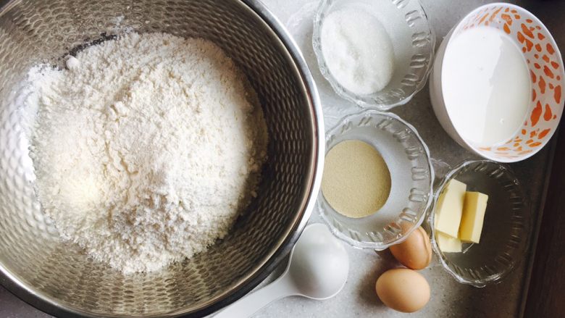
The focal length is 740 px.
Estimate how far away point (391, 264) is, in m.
0.661
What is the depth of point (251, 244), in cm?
58.6
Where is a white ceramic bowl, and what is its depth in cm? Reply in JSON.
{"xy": [540, 81], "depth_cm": 66.5}
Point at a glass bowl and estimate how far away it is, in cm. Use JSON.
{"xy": [402, 180], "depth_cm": 65.9}
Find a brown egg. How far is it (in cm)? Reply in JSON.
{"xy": [403, 290], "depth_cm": 63.3}
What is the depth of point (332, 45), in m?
0.636
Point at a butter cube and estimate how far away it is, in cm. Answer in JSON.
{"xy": [450, 208], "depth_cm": 65.1}
